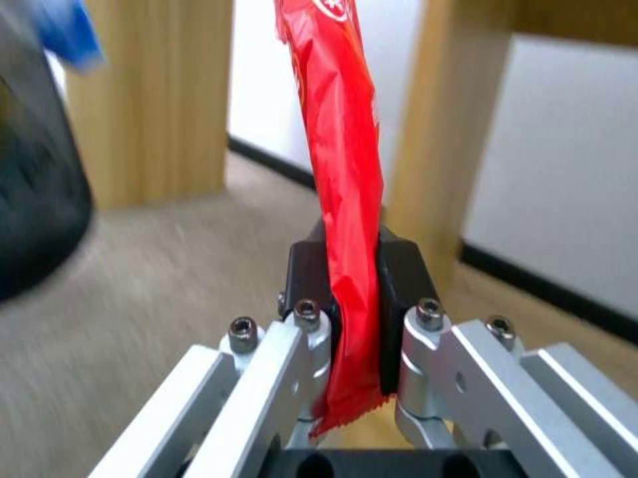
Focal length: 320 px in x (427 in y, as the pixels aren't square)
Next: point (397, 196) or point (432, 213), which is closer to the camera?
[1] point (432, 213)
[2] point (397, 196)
[2] point (397, 196)

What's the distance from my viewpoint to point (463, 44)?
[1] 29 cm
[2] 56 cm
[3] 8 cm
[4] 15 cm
[1] 29 cm

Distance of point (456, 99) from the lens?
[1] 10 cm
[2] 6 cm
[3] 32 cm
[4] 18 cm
[3] 32 cm

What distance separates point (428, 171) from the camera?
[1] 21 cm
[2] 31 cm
[2] 31 cm

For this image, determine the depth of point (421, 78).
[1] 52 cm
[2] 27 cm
[2] 27 cm

